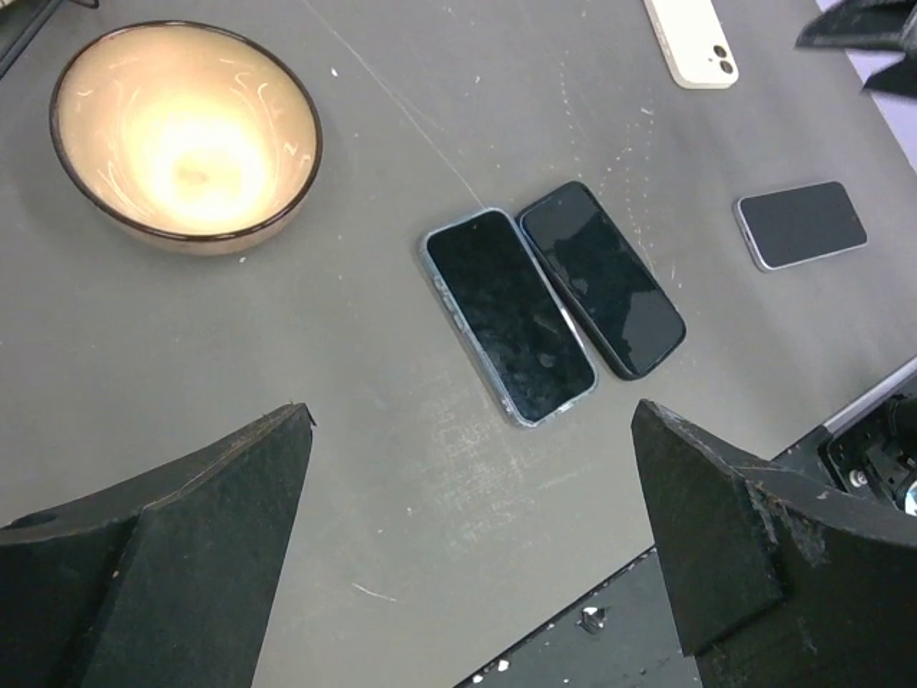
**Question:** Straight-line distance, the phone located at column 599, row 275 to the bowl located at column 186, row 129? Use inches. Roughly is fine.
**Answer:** My estimate is 11 in.

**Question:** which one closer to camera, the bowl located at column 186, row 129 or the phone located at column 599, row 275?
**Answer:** Closer: the bowl

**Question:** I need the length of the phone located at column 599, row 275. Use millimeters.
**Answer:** About 151 mm.

